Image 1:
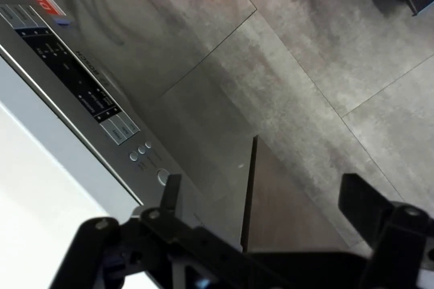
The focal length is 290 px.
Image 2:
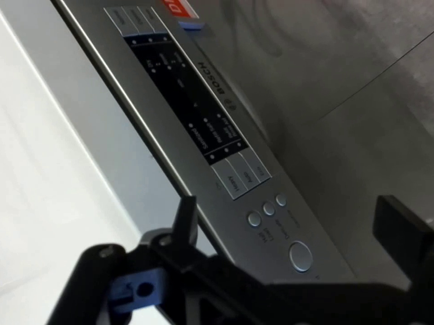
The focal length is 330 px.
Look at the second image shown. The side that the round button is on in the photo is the right.
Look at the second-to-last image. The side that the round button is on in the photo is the left.
